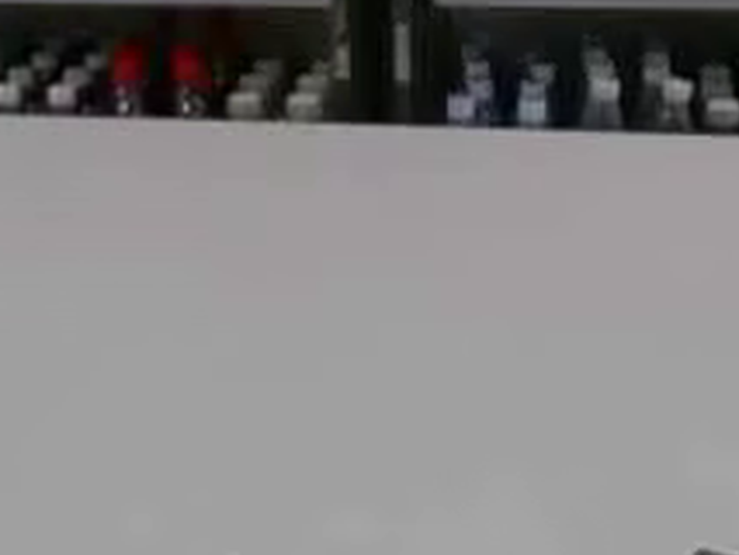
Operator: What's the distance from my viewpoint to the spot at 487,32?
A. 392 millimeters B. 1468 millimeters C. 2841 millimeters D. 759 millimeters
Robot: B.
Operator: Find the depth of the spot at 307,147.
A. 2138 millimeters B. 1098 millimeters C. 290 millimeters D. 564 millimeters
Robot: D.
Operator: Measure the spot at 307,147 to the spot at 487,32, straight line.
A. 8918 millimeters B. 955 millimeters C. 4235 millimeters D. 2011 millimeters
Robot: B.
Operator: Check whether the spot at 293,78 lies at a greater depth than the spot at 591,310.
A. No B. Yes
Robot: B.
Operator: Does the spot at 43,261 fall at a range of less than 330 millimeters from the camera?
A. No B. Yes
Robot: A.
